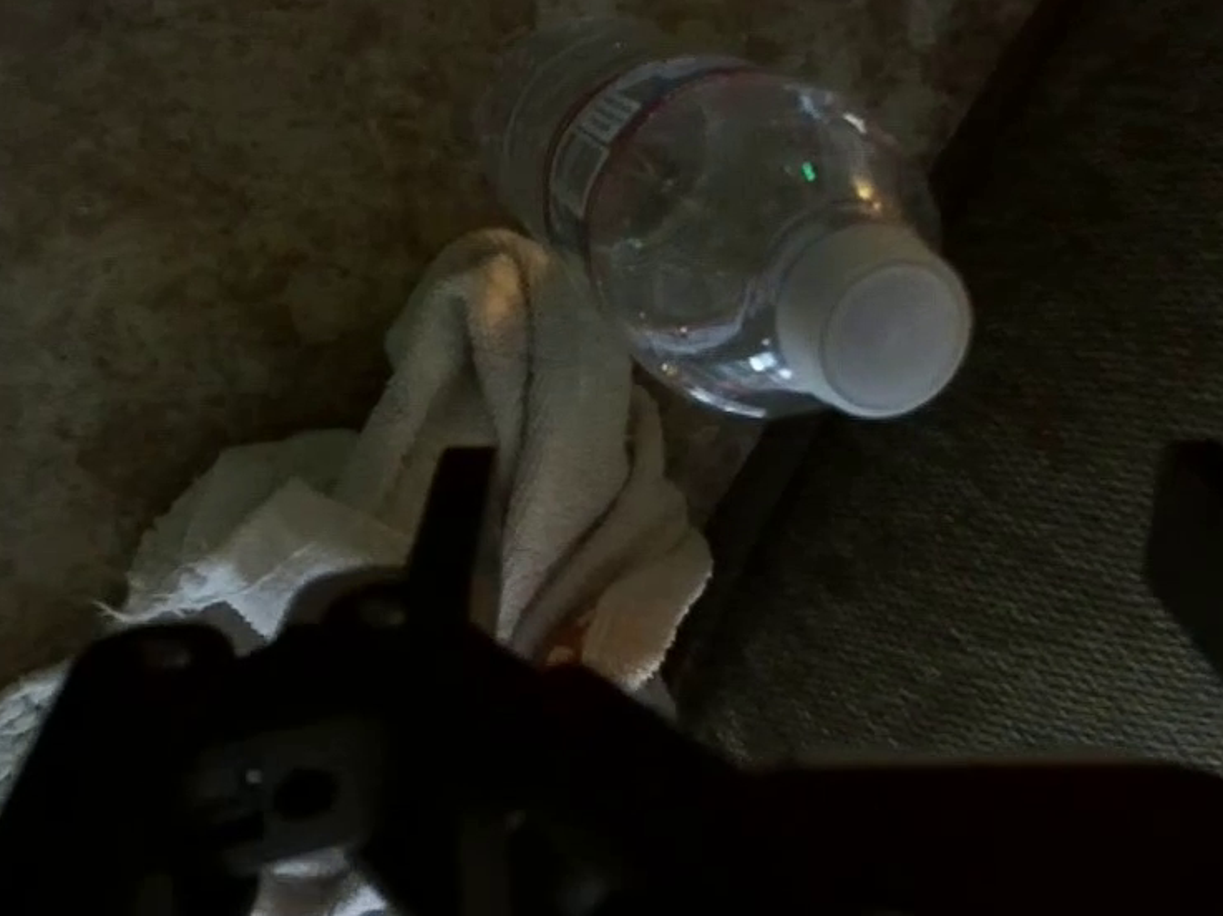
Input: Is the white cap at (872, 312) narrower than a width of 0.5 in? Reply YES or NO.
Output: NO
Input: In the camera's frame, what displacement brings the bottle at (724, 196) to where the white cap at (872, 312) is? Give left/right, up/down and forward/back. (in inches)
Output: right 0.8 in; down 0.8 in; back 0.9 in
